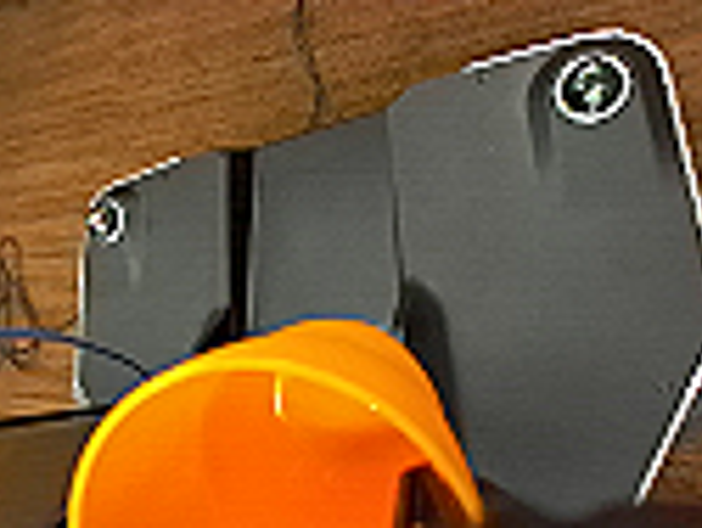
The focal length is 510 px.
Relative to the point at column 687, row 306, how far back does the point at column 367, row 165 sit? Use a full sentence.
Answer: The extra depth of the point at column 367, row 165 over the point at column 687, row 306 is 18.4 cm.
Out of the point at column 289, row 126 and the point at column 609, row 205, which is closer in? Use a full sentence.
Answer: Between the point at column 609, row 205 and the point at column 289, row 126, the nearer to the camera turns out to be the point at column 609, row 205.
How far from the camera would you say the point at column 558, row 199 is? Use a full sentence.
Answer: From where the picture was taken, the point at column 558, row 199 is about 40.3 cm away.
